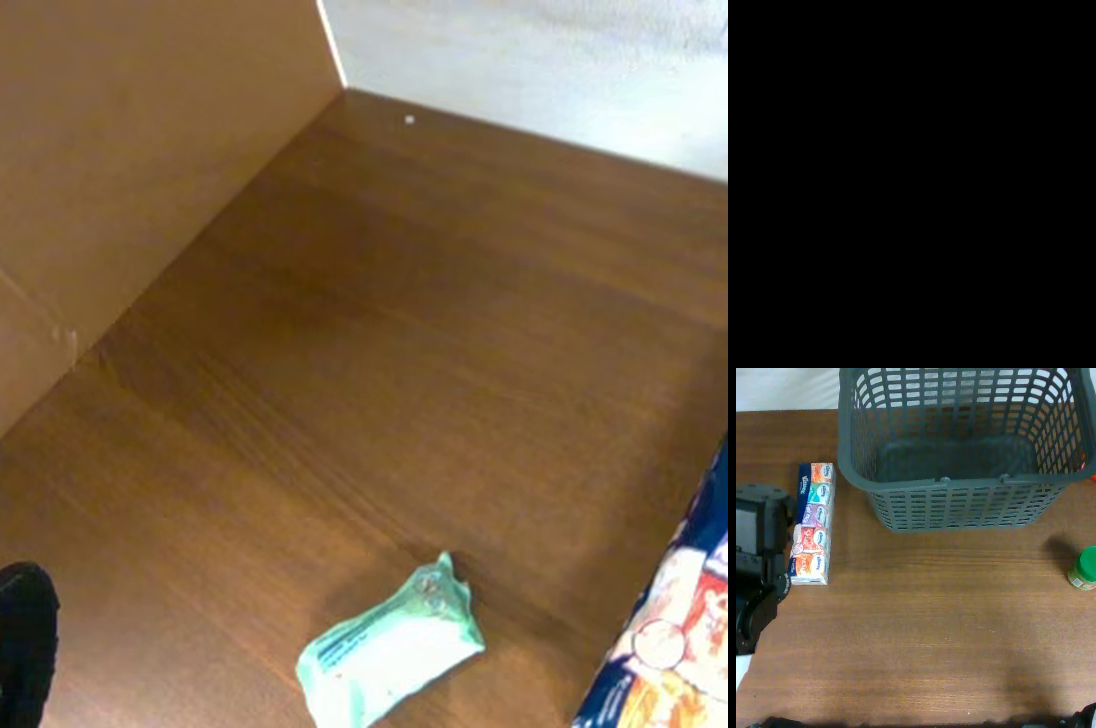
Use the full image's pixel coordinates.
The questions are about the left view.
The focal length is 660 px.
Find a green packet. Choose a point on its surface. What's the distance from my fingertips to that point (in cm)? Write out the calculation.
Where the fingertips would meet: at (417, 598), depth ≈ 9.5 cm
Green packet: at (387, 645), depth ≈ 37.8 cm
Ahead = object depth − fingertip depth = 37.8 − 9.5 = 28.3 cm
Right of the fingertips ≈ -2.0 cm
Down from the fingertips ≈ 12.8 cm
Total distance = √(ahead² + right² + down²) = √(28.3² + (-2.0)² + 12.8²) = 31.1 cm
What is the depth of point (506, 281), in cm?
56.2
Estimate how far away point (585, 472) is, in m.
0.457
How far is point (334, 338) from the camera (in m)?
0.566
